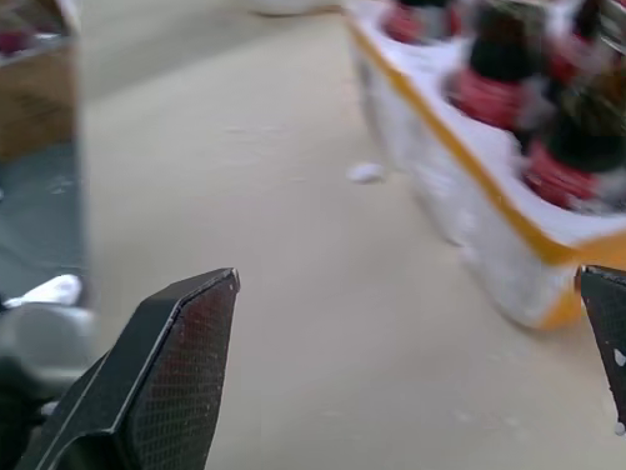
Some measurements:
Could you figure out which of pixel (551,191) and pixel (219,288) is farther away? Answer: Pixel (551,191).
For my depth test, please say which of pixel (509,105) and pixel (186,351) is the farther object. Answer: Pixel (509,105).
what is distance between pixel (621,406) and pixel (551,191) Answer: 15.8 cm.
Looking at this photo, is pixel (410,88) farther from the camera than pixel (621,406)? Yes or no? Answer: Yes.
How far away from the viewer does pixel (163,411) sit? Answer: 6.5 cm.
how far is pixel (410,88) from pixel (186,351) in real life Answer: 25.6 cm.
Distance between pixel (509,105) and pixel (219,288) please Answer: 22.3 cm.
